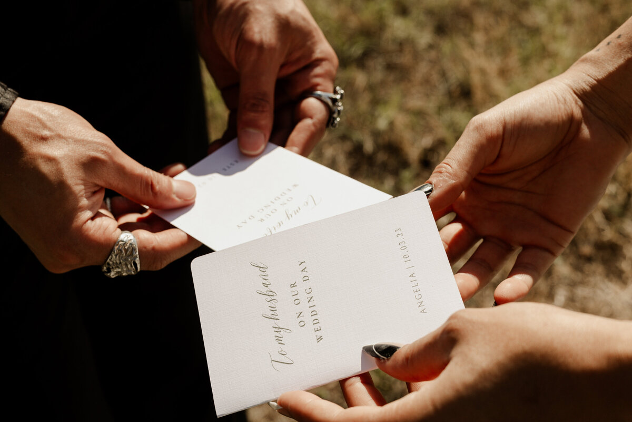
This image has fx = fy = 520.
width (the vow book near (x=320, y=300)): 10.4 centimeters
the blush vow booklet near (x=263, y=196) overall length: 14.6 centimeters
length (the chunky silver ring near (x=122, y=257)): 2.7 centimeters
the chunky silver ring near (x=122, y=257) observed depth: 29.1 centimeters
